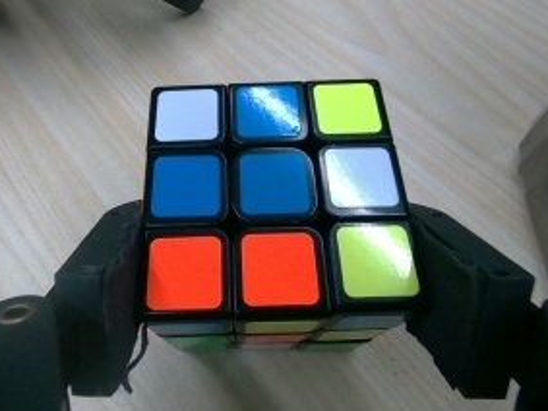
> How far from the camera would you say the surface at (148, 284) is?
I'd say 7.8 centimetres.
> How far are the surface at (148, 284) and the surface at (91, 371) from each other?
roughly 1.8 centimetres
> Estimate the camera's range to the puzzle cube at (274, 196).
Close to 8.6 centimetres.
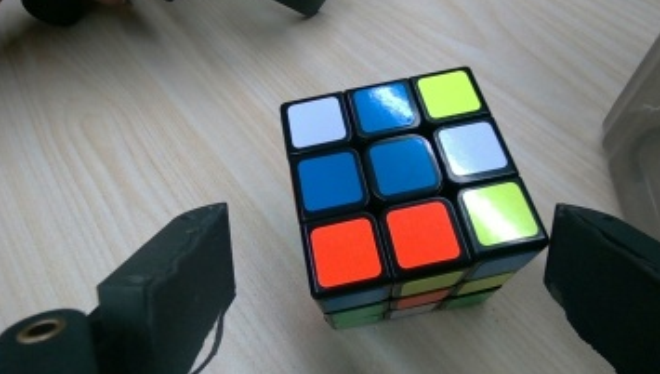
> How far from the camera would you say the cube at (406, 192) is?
I'd say 9.8 centimetres.
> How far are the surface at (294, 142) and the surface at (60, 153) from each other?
roughly 13.3 centimetres
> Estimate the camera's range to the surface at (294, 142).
Close to 10.9 centimetres.
